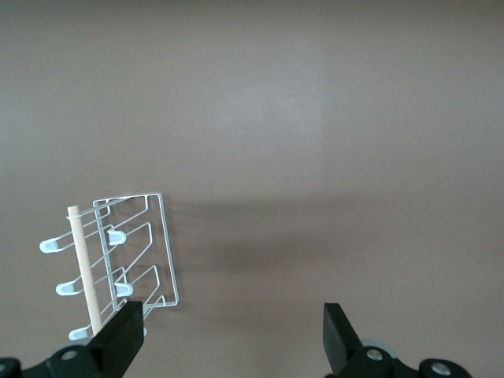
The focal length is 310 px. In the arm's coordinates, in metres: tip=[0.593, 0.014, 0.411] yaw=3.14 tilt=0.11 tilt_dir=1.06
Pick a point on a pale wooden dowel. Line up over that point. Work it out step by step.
Pale wooden dowel: pixel (75, 222)
Spot straight below the gripper: (260, 186)
Error right in the image: about -0.249 m
Error up in the image: about -0.020 m
Image right, in the arm's axes = (cos(yaw), sin(yaw)) = (cos(3.14), sin(3.14)) = (-1.000, 0.002)
Image up, in the arm's axes = (-sin(yaw), cos(yaw)) = (-0.002, -1.000)
Move = error right * image right + error up * image up = -0.249 * (-1.000, 0.002) + (-0.020) * (-0.002, -1.000) = (0.249, 0.020) m
New position = tip + move = (0.593, 0.014) + (0.249, 0.020) = (0.842, 0.034) m
Length of the move = sqrt(0.249^2 + 0.020^2) = 0.250 m
Lined up to begin with (within 0.02 m)? 0.250 >= 0.02, so no
